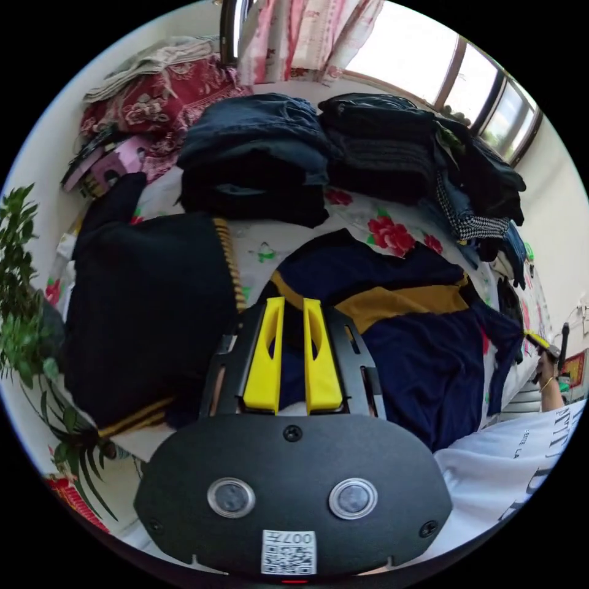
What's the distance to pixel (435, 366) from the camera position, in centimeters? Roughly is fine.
Its depth is about 27 centimeters.
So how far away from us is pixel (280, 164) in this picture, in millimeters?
That's 281 millimeters.
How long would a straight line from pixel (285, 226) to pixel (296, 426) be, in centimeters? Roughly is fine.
My estimate is 38 centimeters.
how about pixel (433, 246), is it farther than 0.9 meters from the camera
No
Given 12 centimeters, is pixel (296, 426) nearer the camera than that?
Yes
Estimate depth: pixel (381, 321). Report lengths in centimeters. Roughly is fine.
I'd say 30 centimeters.
